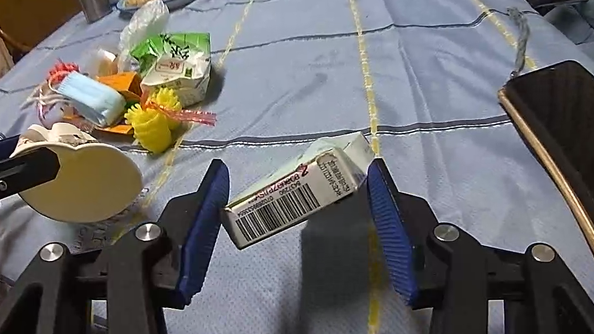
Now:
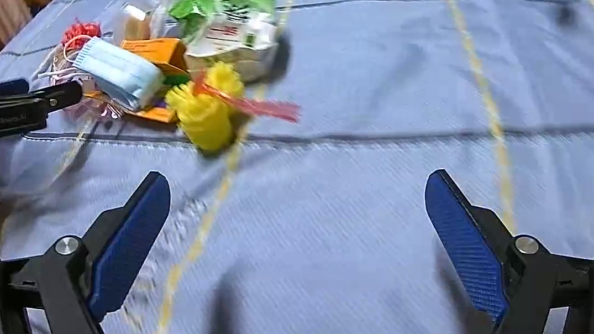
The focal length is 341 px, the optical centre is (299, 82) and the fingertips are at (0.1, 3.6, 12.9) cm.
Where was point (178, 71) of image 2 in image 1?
[135, 96]
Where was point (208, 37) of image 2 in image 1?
[158, 71]
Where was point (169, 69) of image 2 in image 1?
[129, 96]
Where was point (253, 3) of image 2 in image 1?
[193, 44]
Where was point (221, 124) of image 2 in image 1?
[163, 132]
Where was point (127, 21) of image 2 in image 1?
[100, 62]
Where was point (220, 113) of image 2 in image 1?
[161, 123]
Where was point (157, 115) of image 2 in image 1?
[119, 129]
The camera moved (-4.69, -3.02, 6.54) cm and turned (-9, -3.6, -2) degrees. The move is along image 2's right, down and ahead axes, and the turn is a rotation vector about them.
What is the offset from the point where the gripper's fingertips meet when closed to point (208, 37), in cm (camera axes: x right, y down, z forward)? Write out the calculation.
Match in image 1: (158, 71)
Lens distortion: too large to triangulate
Estimated depth ≈ 23.6 cm
Right of the camera ≈ -6.5 cm
Down from the camera ≈ -3.2 cm
Offset = (right, down, depth) - fingertips = (-6.5, -3.2, 23.6) - (0.1, 3.6, 12.9) = (-6.6, -6.8, 10.7) cm
Between the fingers? no
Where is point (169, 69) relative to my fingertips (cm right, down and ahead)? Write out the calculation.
Match in image 1: (129, 96)
Lens distortion: large, but it has little effect on this depth
With the camera's turn undone = (129, 96) rotated by (9, 3.6, 2) degrees = (154, 37)
Shift in y = 37 - 69 = -32 px
Pixels from centre = 37 - 82 = -45 px
Depth = (focal length · move down - pixels from centre · move ahead) / shift = (341 · (-3.02) - (-45) · 6.54) / (-32) = (-1029.82 - (-294.3)) / (-32) = -735.52 / (-32) = 23.0 cm
Right of the camera ≈ -9.3 cm
Down from the camera ≈ -0.9 cm
Offset = (right, down, depth) - fingertips = (-9.3, -0.9, 23.0) - (0.1, 3.6, 12.9) = (-9.4, -4.5, 10.1) cm
Between the fingers? no
